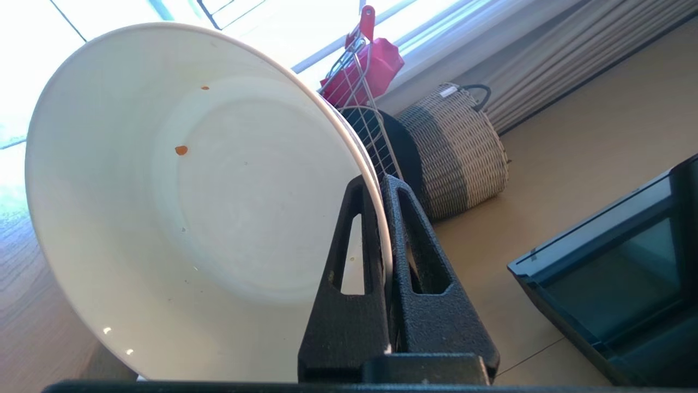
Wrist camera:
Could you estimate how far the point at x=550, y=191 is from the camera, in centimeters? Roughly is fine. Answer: 102 centimeters
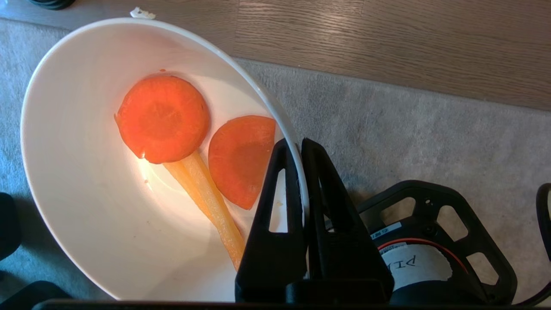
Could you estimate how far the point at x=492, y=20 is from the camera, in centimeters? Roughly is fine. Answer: 62 centimeters
